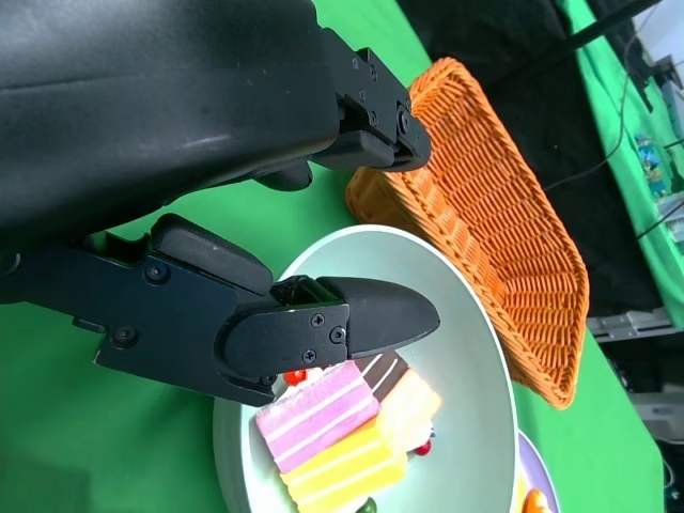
**Question:** What depth would a depth sensor at the camera report for the point at (36,430) in inches? Round it. Leave out the unit.
**Answer:** 7

**Question:** How far is the point at (363,247) from where the picture was taken in inches? Round it. Leave out the unit.
**Answer:** 10

**Question:** How far does the point at (258,223) lie from the point of view of this shot in inches? Round it. Leave out the unit.
**Answer:** 12

**Question:** I need to know if the point at (407,246) is closer than 7 inches to the camera. Yes or no?
**Answer:** No

